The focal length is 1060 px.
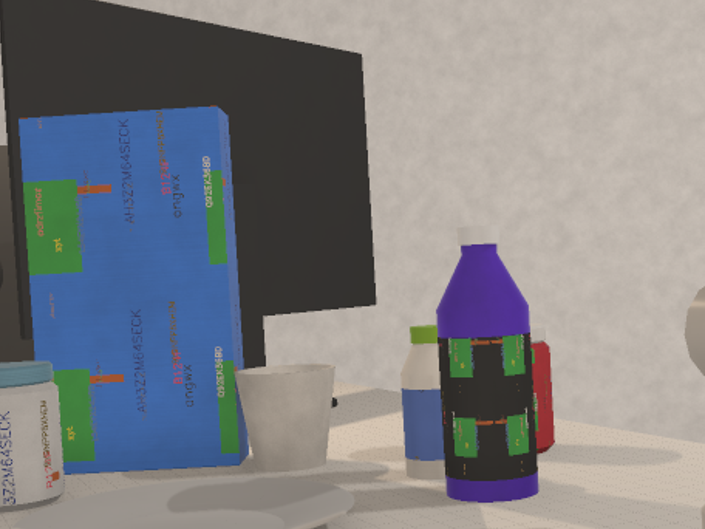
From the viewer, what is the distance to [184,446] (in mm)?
944

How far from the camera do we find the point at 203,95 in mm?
1281

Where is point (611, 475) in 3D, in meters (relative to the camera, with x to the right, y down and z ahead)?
(0.197, 0.160, 0.799)

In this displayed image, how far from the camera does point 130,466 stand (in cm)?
94.6

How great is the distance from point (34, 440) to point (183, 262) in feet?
0.702

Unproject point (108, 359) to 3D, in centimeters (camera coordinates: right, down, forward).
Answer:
(-21.7, 8.5, 94.8)

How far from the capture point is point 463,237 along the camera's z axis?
2.489 feet

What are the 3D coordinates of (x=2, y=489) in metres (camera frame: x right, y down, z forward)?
(-0.262, 0.168, 0.795)

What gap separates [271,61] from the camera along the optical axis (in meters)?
1.377

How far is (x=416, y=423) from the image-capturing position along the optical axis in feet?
2.724

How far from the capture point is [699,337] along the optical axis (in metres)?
0.545

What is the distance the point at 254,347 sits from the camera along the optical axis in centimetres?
128.8

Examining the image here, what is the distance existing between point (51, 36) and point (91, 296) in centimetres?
32.4

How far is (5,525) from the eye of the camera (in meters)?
0.757

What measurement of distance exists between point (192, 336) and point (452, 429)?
294mm
